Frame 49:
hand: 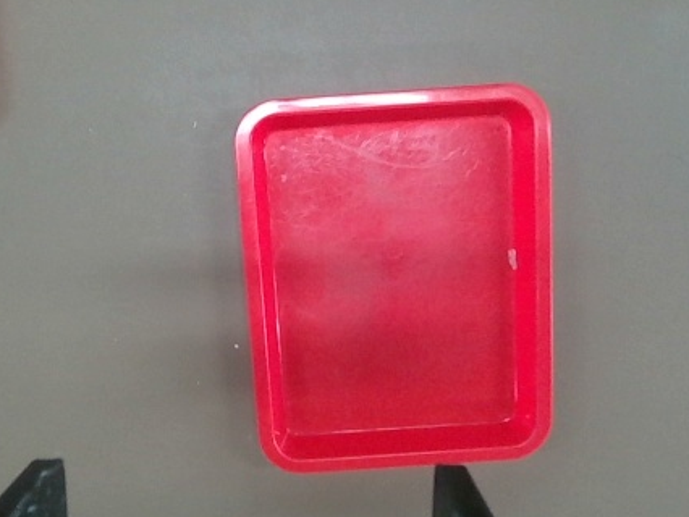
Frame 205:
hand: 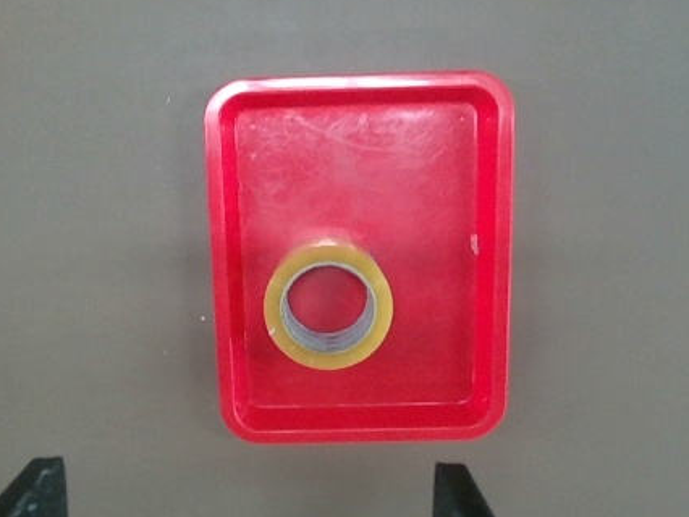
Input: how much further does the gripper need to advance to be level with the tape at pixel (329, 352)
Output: 381 millimetres
